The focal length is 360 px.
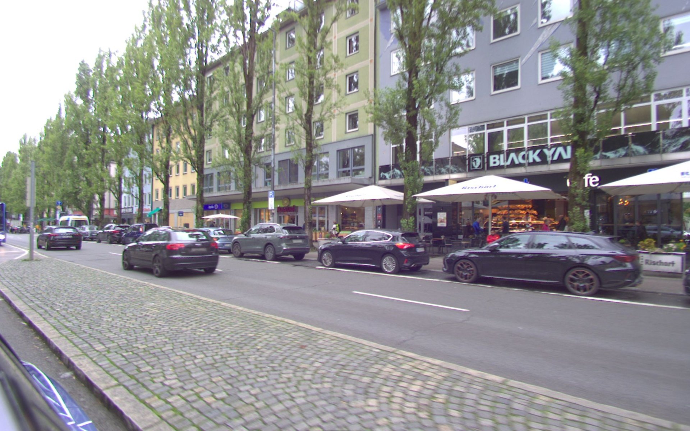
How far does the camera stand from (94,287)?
25.6 ft

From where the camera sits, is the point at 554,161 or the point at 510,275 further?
the point at 554,161

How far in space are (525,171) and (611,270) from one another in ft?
36.1

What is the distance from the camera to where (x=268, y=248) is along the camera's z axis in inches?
611

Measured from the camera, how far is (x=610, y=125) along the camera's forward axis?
12332 mm

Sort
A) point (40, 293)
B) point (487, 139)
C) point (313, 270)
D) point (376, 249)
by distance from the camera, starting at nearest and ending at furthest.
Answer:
point (40, 293)
point (376, 249)
point (313, 270)
point (487, 139)

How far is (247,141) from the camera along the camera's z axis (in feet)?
87.5

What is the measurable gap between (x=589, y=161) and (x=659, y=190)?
3909mm

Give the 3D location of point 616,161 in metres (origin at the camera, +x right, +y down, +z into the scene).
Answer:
(11.73, -2.16, 15.20)

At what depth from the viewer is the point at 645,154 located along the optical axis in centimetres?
1465

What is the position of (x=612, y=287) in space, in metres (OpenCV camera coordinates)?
(5.93, 1.55, 7.79)

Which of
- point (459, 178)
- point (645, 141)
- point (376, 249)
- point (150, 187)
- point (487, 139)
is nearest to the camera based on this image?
point (376, 249)

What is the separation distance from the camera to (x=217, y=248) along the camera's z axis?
9622 millimetres

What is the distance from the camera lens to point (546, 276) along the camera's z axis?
8551mm

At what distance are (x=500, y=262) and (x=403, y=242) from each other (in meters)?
3.11

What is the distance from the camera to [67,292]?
283 inches

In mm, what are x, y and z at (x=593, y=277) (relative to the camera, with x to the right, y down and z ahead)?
(5591, 1342, 7891)

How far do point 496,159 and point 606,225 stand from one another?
5.79 meters

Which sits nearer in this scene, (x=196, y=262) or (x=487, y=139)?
(x=196, y=262)

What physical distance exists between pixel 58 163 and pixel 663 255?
258 ft

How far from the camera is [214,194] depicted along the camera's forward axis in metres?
36.8

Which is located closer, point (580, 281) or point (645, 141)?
point (580, 281)

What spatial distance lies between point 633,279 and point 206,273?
9845mm
